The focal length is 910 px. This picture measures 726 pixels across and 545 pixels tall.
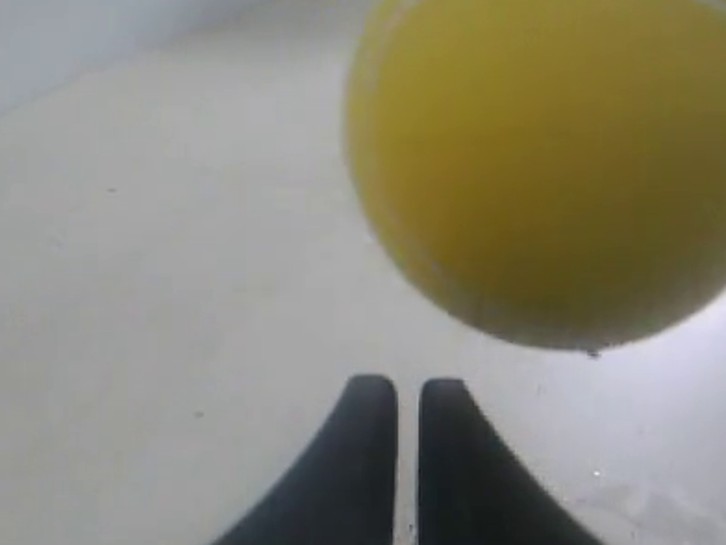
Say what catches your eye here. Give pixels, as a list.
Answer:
- ball [569,126]

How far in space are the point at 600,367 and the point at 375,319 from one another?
12.3 cm

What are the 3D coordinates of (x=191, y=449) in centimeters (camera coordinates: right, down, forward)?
(-7.5, 7.8, 41.2)

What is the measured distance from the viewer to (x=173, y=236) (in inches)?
23.07

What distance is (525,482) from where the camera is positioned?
9.0cm

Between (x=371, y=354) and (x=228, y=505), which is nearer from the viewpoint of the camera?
(x=228, y=505)

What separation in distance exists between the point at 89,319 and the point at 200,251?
88mm

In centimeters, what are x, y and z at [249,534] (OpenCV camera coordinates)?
(-0.9, 2.2, 7.7)

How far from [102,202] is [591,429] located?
370 millimetres

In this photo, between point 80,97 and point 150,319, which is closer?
point 150,319

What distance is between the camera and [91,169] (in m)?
0.678

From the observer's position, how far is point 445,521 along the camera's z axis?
0.084 meters

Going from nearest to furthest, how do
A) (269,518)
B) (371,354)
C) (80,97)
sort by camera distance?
(269,518) < (371,354) < (80,97)

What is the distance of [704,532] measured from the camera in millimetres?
364

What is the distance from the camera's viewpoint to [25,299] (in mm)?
523

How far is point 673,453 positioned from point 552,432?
53mm

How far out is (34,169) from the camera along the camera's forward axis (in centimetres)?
67.9

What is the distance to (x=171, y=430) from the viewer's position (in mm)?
424
